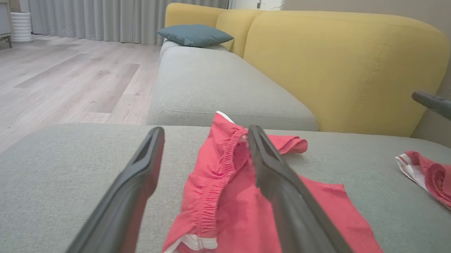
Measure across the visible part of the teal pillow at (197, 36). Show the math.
True span ~ 59.9 cm
Opposite edges: (161, 36), (232, 36)
Apparent span = 232 - 161 = 71 px
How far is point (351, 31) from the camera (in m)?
0.677
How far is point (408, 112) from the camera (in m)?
0.657
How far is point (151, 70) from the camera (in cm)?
219.8
